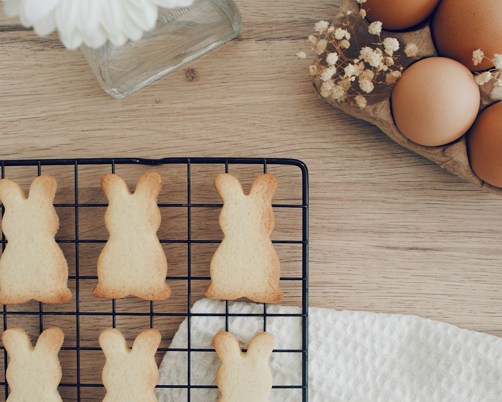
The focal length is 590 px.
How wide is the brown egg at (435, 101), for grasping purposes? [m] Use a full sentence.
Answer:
Edge to edge, the brown egg at (435, 101) spans 0.044 m.
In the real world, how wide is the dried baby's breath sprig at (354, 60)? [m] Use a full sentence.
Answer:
The breadth of the dried baby's breath sprig at (354, 60) is about 0.053 m.
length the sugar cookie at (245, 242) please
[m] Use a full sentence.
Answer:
Lengthwise, the sugar cookie at (245, 242) comes in at around 0.062 m.
